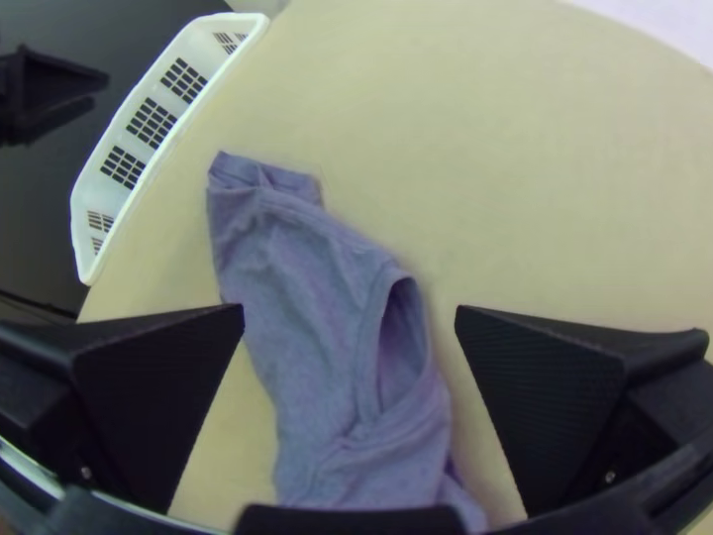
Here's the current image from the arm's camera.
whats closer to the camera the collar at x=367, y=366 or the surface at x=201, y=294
the collar at x=367, y=366
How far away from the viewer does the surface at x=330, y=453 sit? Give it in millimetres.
~206 mm
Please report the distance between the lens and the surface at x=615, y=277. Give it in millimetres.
~183 mm
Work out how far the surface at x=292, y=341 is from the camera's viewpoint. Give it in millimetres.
~250 mm
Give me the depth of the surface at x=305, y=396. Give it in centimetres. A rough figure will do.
~23 cm
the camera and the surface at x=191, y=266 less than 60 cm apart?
yes
